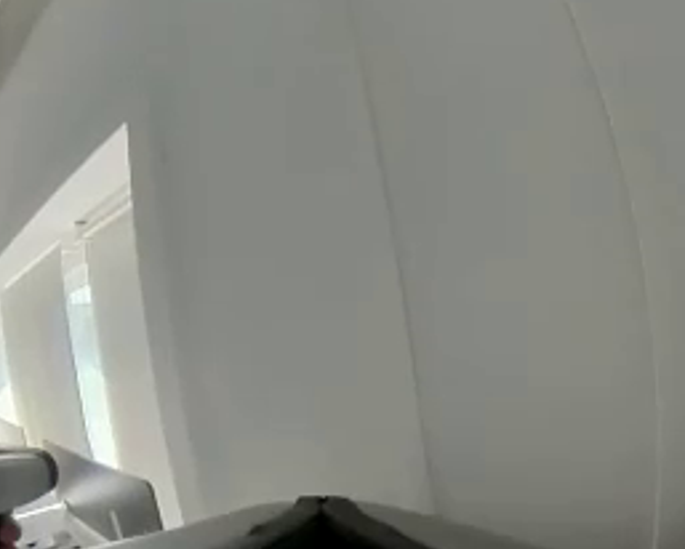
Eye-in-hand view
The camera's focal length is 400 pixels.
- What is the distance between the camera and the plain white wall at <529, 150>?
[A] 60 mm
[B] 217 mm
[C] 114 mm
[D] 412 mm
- D
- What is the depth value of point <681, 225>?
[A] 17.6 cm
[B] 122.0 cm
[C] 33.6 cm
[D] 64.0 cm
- C
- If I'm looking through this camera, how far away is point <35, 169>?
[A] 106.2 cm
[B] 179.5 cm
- A
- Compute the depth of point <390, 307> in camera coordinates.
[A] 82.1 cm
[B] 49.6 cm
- B
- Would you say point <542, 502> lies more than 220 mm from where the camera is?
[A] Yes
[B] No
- A
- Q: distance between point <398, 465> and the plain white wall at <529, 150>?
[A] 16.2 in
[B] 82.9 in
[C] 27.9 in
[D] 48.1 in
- A
